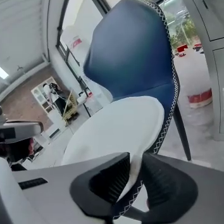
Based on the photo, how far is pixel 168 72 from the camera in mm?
257

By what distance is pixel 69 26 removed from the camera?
35.26 inches

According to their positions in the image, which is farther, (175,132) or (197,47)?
(175,132)

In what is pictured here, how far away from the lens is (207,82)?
1.102ft

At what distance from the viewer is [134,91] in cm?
41.8

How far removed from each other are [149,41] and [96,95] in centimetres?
114.4

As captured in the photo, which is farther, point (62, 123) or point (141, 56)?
point (62, 123)

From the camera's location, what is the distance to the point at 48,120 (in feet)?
12.461

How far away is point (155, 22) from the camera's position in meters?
0.170

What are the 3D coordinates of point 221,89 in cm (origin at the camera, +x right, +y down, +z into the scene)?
(39.6, -7.8, 20.1)

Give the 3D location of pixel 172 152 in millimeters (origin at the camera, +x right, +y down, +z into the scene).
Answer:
(428, 313, 586)

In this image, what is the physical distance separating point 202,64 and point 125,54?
0.408 m

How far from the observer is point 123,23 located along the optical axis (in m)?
0.259

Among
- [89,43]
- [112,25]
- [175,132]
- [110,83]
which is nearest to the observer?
[112,25]

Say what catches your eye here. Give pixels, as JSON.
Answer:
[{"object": "white cushion", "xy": [115, 126]}]

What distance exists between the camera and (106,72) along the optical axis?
0.456m

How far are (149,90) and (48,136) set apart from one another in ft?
14.458

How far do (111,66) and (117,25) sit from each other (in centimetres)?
17.2
